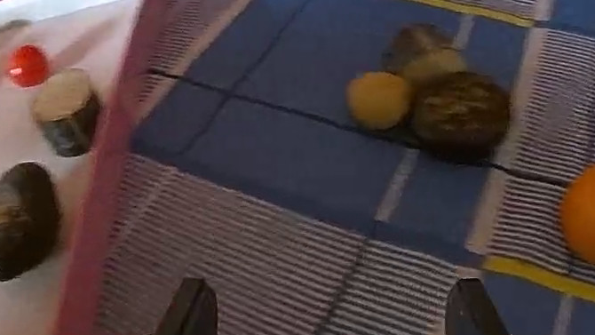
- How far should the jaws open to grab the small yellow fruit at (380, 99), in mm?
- Somewhere near 27 millimetres.
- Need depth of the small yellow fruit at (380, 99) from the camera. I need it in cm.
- Roughly 23.2 centimetres from the viewpoint.
